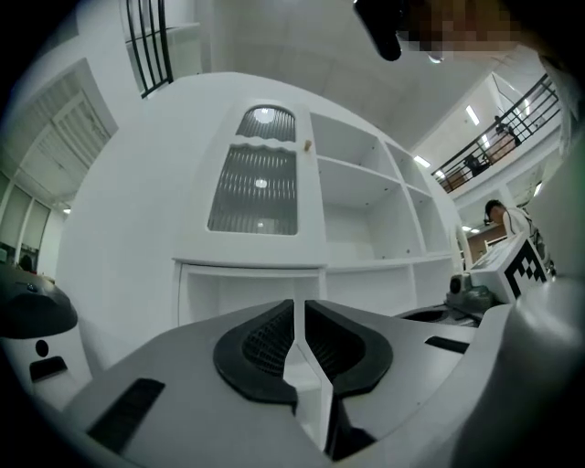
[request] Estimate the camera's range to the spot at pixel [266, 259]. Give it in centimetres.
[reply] 24.7 cm
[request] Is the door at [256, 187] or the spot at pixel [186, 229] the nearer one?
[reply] The spot at pixel [186, 229]
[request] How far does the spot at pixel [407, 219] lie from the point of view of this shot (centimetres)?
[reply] 44.5 cm
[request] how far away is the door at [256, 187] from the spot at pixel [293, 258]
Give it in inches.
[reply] 7.0 in
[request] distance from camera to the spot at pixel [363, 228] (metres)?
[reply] 0.643 m
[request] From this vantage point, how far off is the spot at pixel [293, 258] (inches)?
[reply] 10.2 in
